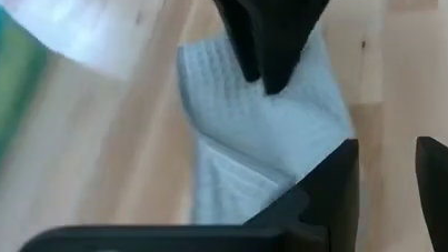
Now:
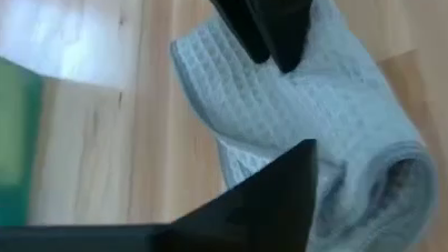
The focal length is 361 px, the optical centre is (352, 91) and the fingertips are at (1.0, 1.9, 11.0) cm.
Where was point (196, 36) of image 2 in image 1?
[202, 45]
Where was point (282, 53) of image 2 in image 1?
[270, 78]
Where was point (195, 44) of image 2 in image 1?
[199, 53]
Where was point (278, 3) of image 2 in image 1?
[278, 38]
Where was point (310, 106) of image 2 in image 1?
[283, 125]
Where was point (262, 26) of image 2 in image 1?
[260, 51]
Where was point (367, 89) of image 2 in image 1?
[332, 121]
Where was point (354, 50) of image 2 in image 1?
[330, 90]
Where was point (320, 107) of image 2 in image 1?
[291, 128]
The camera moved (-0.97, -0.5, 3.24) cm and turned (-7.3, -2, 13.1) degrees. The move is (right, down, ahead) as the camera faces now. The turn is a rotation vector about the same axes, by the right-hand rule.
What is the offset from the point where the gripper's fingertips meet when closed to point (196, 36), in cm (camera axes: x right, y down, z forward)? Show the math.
Same point in image 1: (202, 45)
Lens distortion: small
With the camera's turn undone = (202, 45) rotated by (7.3, 2, -13.1) degrees = (202, 33)
Shift in x = 202 - 196 = 6 px, too small to triangulate
Depth ≈ 22.4 cm
Right of the camera = (x - centre x) × depth / focal length = (196 - 352) × 22.4 / 361 = -9.7 cm
Down from the camera = (y - centre y) × depth / focal length = (36 - 91) × 22.4 / 361 = -3.4 cm
From the fingertips = (right, down, depth) - fingertips = (-9.7, -3.4, 22.4) - (1.0, 1.9, 11.0) = (-10.7, -5.3, 11.4) cm
If I closed now, would that point be between the fingertips? no
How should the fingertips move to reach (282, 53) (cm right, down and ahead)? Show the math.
Same point in image 1: (270, 78)
Lens distortion: small
With the camera's turn undone = (270, 78) rotated by (7.3, 2, -13.1) degrees = (276, 50)
Shift in x = 276 - 282 = -6 px, too small to triangulate
Depth ≈ 18.6 cm
Right of the camera = (x - centre x) × depth / focal length = (282 - 352) × 18.6 / 361 = -3.6 cm
Down from the camera = (y - centre y) × depth / focal length = (53 - 91) × 18.6 / 361 = -2.0 cm
From the fingertips = (right, down, depth) - fingertips = (-3.6, -2.0, 18.6) - (1.0, 1.9, 11.0) = (-4.6, -3.9, 7.6) cm
If I closed now, would that point be between the fingertips? no
